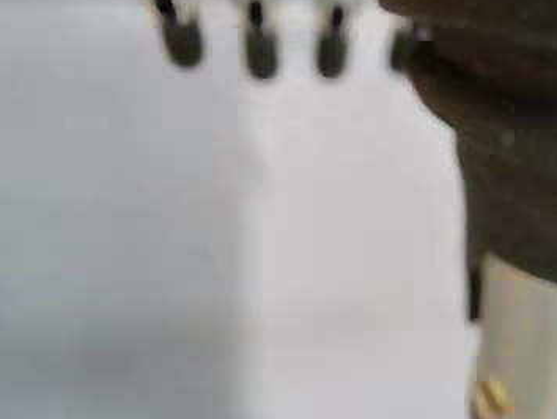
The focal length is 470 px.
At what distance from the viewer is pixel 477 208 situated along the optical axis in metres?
0.086

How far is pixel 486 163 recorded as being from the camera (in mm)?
76

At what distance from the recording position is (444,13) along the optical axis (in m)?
0.067

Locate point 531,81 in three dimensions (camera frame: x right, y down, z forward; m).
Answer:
(0.034, -0.017, 0.063)

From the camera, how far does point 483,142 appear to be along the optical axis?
0.243ft

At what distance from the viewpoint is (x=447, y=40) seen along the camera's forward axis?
74 mm

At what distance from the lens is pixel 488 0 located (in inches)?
2.30

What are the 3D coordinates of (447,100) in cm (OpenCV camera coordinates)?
(2.8, -1.8, 7.9)

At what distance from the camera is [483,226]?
0.084 meters

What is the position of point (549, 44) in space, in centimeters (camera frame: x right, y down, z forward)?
(3.3, -2.0, 5.7)

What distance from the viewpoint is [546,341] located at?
0.084 m

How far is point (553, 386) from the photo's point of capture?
0.092 metres
